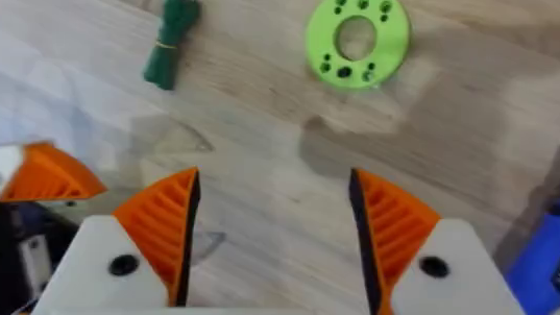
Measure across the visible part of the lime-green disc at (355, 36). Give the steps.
True span ≈ 8.7 cm
Edges: (307, 36), (409, 36)
Apparent span = 409 - 307 = 102 px
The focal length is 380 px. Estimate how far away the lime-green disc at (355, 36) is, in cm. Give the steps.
Distance from the camera = focal length * true span / apparent span = 380 * 8.7 / 102 = 32.4 cm
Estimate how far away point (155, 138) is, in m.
0.437
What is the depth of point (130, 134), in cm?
44.6
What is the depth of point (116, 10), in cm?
41.7
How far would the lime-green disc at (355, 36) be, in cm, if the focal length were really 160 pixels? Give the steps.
Distance from the camera = focal length * true span / apparent span = 160 * 8.7 / 102 = 13.6 cm
